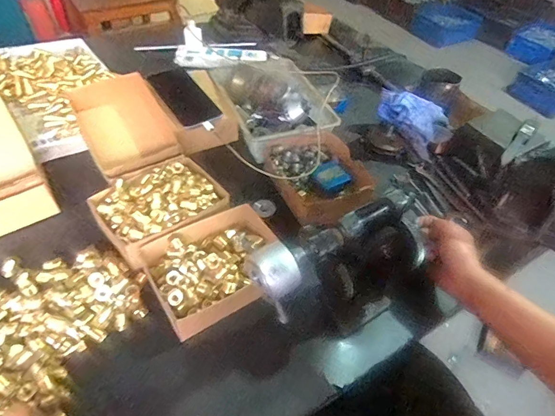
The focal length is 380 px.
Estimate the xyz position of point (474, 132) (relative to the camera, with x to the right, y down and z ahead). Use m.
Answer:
(0.329, -0.125, 0.606)

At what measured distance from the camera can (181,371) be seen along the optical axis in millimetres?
454

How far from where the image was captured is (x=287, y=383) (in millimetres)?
447

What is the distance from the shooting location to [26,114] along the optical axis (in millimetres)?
723

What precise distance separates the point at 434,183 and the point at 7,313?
2.129 feet

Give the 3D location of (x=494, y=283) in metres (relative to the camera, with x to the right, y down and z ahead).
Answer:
(0.263, 0.091, 0.443)

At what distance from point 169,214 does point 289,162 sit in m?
0.224

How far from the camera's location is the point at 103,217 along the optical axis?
1.773ft

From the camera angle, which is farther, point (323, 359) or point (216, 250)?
point (216, 250)

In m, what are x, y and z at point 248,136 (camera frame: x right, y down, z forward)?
(-0.047, -0.121, 0.645)

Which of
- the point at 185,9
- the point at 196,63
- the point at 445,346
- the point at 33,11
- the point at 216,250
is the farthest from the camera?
the point at 33,11

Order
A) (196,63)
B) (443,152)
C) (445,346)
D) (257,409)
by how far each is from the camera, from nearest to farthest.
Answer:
(257,409), (443,152), (196,63), (445,346)

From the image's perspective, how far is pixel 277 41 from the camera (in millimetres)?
968

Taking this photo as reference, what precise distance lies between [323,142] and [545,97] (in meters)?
2.355

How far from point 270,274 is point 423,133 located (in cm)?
49.6

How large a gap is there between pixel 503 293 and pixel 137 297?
0.440 m

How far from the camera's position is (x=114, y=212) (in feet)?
1.732

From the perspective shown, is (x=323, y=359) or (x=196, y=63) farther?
(x=196, y=63)

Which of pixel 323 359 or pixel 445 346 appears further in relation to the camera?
pixel 445 346

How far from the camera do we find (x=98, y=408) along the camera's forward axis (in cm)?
42.3

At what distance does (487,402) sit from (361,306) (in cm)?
82.7

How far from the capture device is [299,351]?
451mm

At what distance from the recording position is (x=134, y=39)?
1.738m
